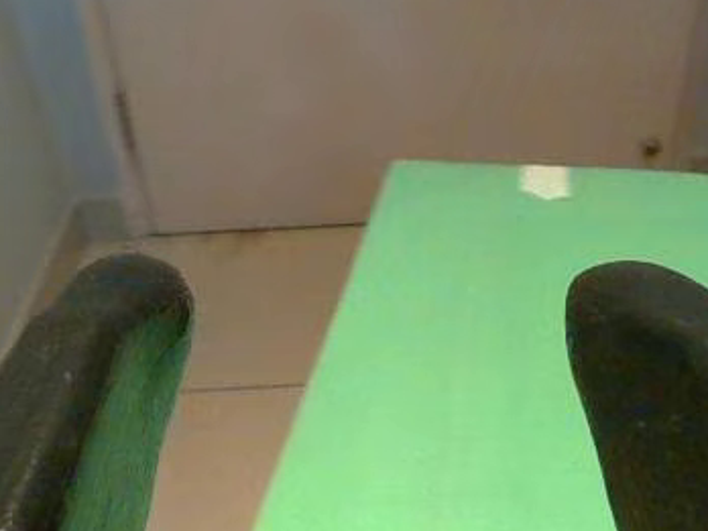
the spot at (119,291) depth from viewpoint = 8.3 cm
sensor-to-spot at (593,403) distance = 9.6 cm
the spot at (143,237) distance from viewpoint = 129.1 cm
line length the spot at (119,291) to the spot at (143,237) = 124.8 cm
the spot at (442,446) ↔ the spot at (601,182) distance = 27.4 cm
